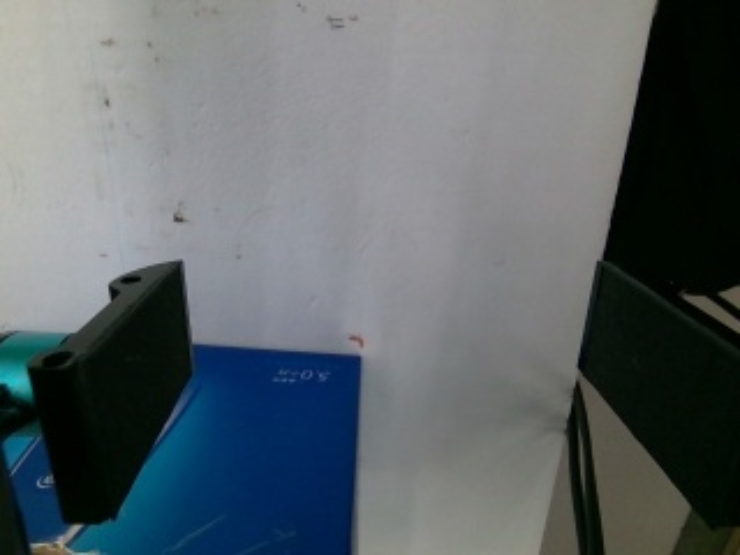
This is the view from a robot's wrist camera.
Tell me the distance from the camera to the spot at (489,241). Approximately 308 millimetres.
How far is the spot at (514,523) beyond the spot at (401,225) as seen from the camera? Approximately 81 millimetres.
i need the depth for the spot at (354,378) Approximately 308 millimetres.
Now determine: the spot at (512,278) or the spot at (276,530), which is farther from the camera? The spot at (512,278).
What is the true 3D distance from the spot at (514,523) to the spot at (512,278)? Approximately 199 millimetres.
